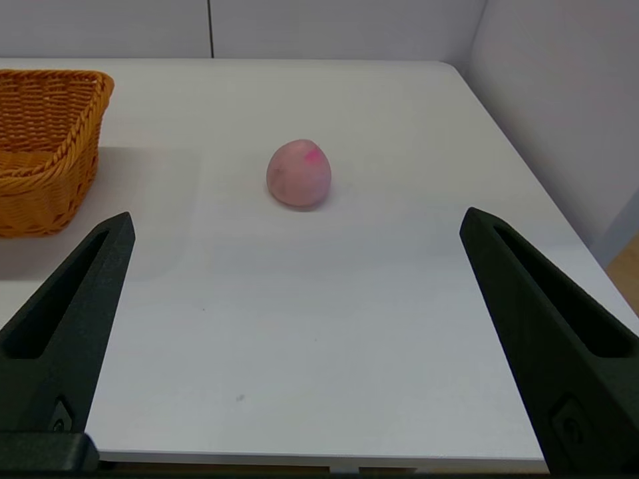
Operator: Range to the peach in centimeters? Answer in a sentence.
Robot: That's 37 centimeters.
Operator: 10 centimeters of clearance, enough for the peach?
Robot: yes
